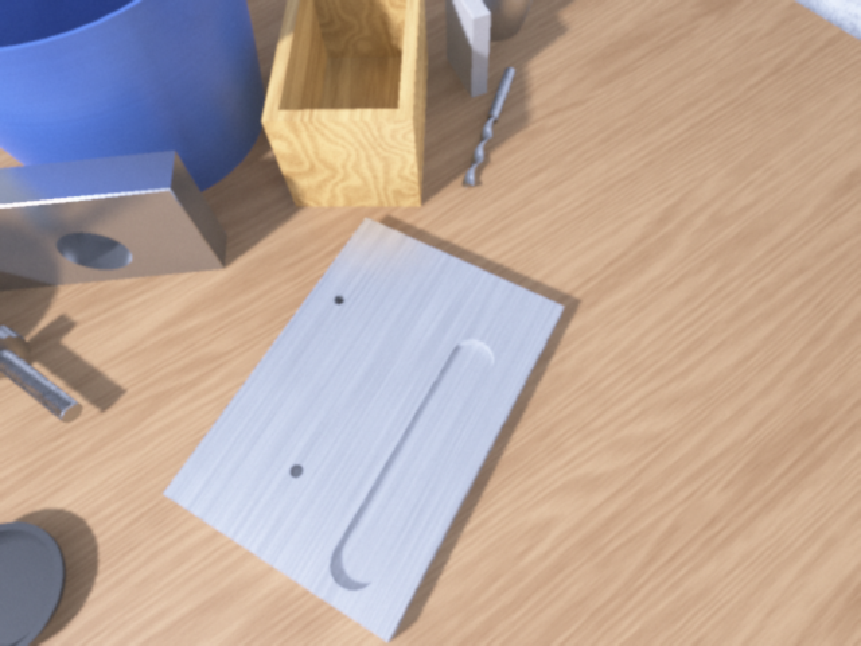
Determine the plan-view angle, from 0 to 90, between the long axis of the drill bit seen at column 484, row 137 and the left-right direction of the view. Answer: About 72 degrees
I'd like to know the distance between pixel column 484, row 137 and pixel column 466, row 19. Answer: About 5.9 cm
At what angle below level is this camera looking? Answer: About 64 degrees
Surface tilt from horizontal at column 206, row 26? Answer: About 86 degrees
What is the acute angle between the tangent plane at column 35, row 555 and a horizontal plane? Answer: About 0 degrees
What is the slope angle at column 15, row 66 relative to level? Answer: About 88 degrees
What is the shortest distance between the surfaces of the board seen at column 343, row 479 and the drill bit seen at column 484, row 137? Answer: About 4.5 cm
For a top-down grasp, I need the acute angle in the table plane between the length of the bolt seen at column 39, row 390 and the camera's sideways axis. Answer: About 34 degrees
